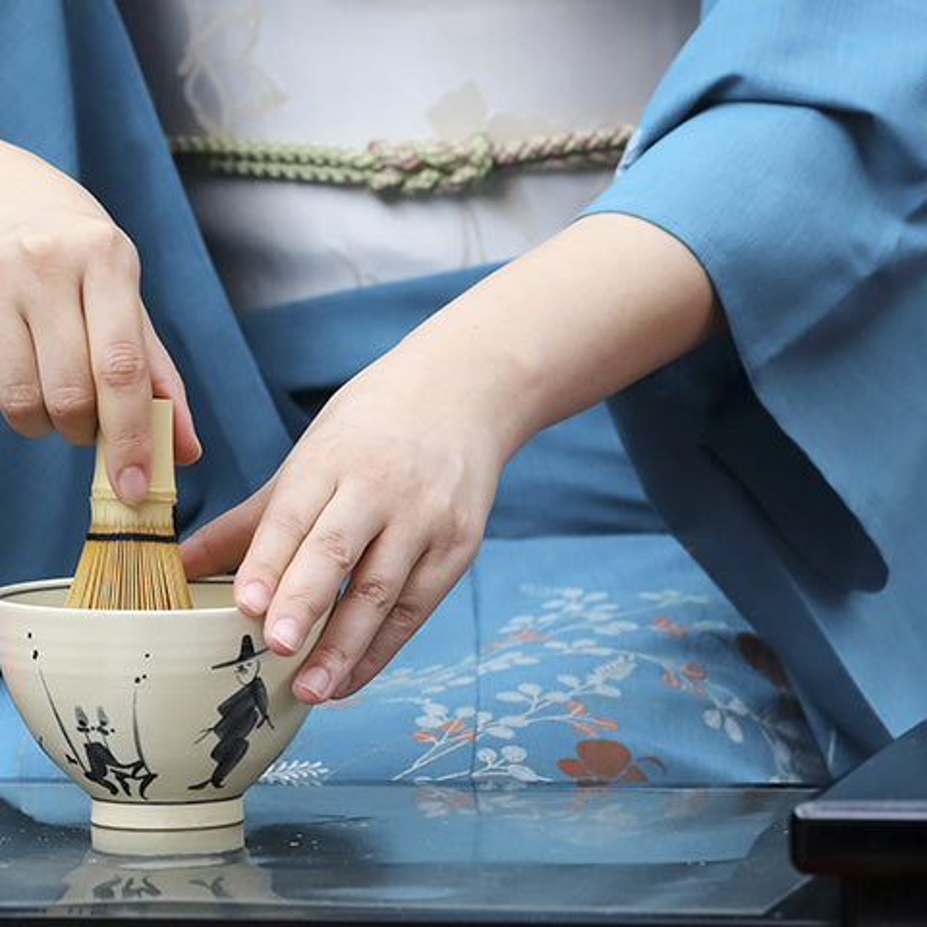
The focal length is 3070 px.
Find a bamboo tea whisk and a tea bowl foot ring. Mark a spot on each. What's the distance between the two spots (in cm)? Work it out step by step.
Bamboo tea whisk: at (134, 535), depth ~ 114.1 cm
Tea bowl foot ring: at (167, 815), depth ~ 113.1 cm
Difference in the image plane ~ 10.4 cm
Depth difference = 114.1 - 113.1 = 1.0 cm
Total distance = sqrt(difference in the image plane**2 + depth difference**2) = sqrt(10.4**2 + 1.0**2) = 10.4 cm
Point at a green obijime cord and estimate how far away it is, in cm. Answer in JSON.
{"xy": [404, 161], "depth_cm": 159.8}
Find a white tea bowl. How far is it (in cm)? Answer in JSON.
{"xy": [147, 702], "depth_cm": 110.5}
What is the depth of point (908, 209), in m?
1.31
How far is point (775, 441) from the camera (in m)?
1.34
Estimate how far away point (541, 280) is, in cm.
122.0
